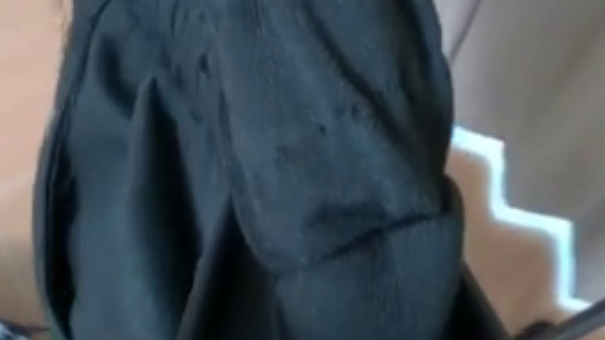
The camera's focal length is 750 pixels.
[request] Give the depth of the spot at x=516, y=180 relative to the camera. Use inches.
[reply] ~51 in
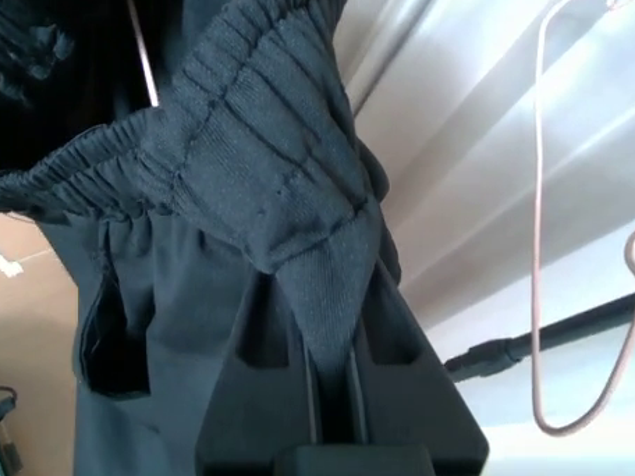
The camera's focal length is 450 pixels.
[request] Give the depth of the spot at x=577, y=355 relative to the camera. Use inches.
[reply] ~30 in
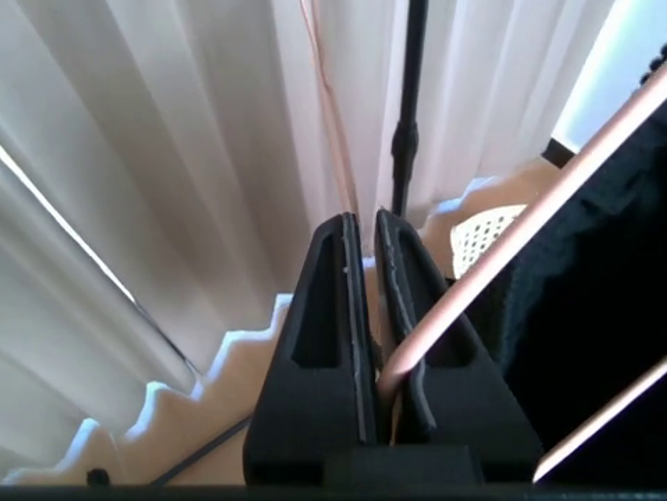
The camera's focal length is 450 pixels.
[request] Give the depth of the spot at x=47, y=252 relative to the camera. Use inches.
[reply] ~28 in
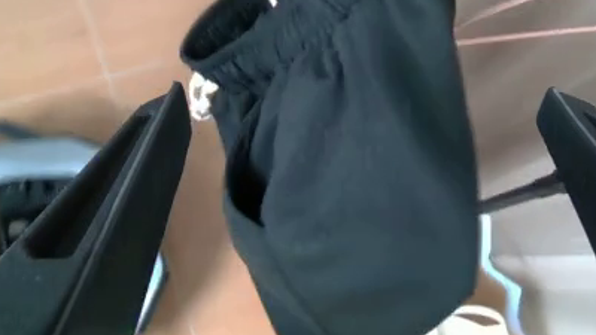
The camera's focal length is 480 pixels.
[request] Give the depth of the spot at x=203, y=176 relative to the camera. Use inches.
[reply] ~52 in
